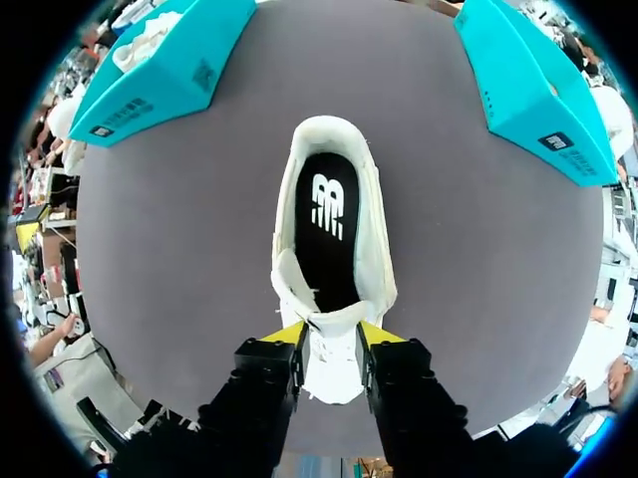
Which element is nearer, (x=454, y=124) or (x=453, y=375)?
(x=454, y=124)

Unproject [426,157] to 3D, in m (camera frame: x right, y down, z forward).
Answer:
(0.111, -0.105, 0.220)

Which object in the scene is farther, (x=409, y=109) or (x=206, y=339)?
(x=206, y=339)

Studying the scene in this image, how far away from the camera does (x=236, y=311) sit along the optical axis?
244mm

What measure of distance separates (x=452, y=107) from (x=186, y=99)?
14.36 inches

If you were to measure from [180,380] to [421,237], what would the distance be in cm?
49.0

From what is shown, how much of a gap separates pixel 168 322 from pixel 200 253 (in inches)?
6.03

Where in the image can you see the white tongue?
(331,344)

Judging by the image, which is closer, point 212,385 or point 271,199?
point 271,199

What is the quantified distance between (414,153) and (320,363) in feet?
0.81

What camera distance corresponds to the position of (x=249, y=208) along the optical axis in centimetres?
23.1

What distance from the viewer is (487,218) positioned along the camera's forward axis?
0.737 ft

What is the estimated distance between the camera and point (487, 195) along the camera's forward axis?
22.2 centimetres

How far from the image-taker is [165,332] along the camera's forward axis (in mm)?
254

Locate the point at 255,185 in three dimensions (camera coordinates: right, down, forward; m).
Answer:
(-0.092, -0.070, 0.228)

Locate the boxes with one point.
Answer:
[160, 70]

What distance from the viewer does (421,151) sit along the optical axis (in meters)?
0.22

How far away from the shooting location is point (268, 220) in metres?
0.23

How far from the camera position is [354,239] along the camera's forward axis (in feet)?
0.63
